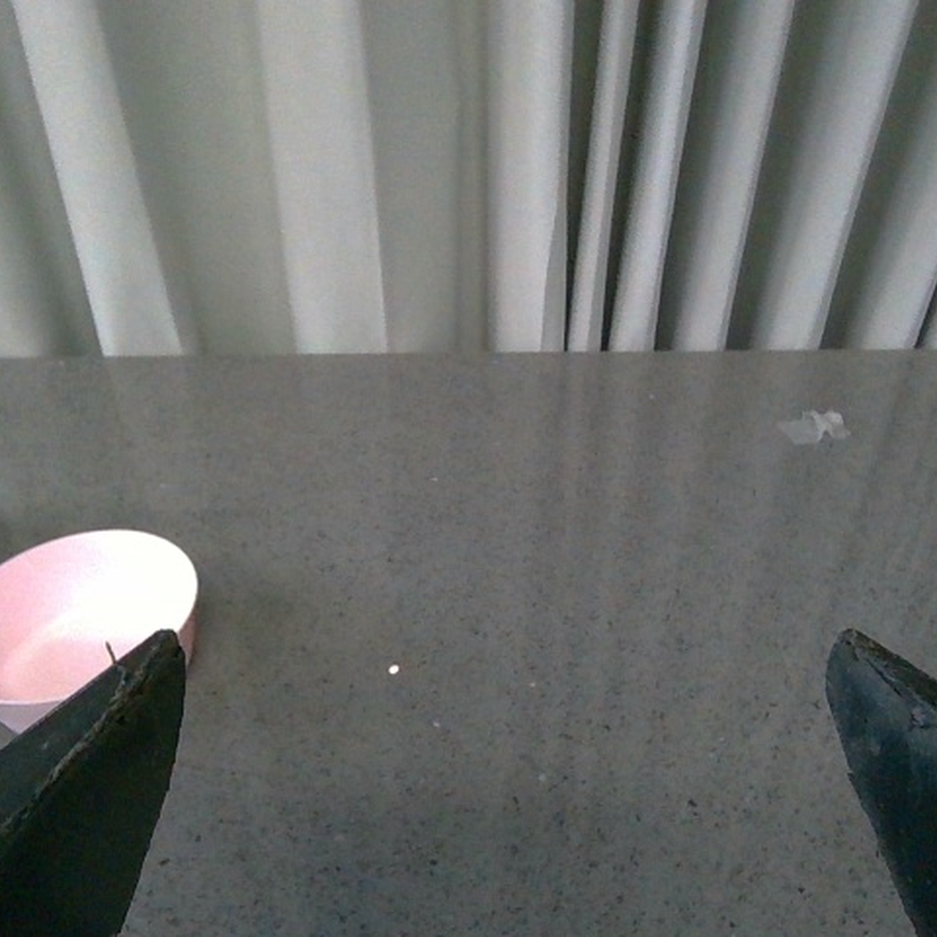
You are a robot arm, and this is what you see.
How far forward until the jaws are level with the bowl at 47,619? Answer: 9.9 in
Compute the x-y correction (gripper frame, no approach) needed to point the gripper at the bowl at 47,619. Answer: left: 8.9 in and down: 8.3 in
